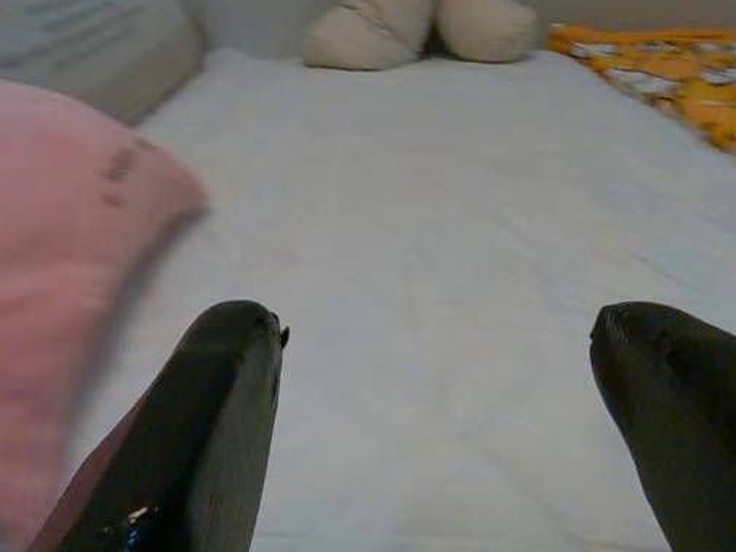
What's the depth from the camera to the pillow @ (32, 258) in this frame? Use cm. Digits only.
35.2
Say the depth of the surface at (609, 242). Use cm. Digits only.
52.0
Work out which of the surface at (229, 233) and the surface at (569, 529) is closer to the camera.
surface at (569, 529)
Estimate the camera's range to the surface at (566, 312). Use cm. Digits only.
43.3
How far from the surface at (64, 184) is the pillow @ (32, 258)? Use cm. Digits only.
7.1
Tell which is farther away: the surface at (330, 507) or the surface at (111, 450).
surface at (330, 507)
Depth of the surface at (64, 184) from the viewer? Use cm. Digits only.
40.1
